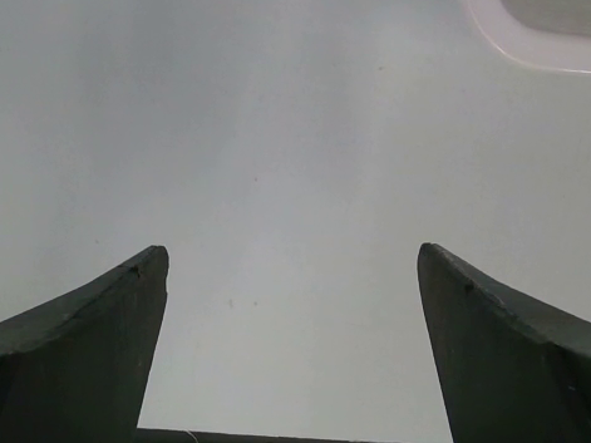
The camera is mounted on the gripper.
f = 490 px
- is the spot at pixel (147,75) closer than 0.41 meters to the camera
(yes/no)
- yes
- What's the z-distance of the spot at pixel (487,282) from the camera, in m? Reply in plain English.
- The estimated depth of the spot at pixel (487,282) from the camera is 0.112 meters.
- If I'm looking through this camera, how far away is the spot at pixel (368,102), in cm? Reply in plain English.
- The spot at pixel (368,102) has a depth from the camera of 26.9 centimeters.
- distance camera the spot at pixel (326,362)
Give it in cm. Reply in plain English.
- The range from the camera to the spot at pixel (326,362) is 32.1 centimeters.
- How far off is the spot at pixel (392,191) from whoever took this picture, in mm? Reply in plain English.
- The z-distance from the camera to the spot at pixel (392,191) is 289 millimeters.
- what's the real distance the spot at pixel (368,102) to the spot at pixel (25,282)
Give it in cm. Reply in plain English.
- The actual distance between the spot at pixel (368,102) and the spot at pixel (25,282) is close to 21.7 centimeters.
